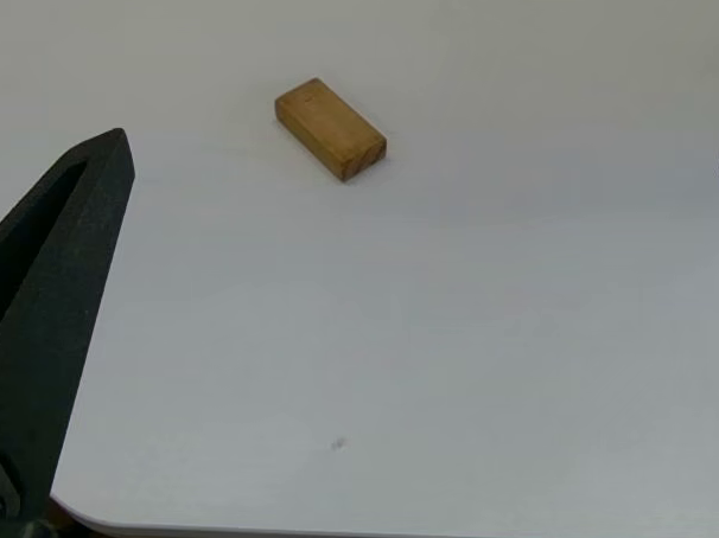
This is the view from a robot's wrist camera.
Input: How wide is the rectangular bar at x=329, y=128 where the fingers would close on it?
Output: Approx. 3.2cm.
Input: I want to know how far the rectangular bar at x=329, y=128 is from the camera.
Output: Approx. 39.2cm.
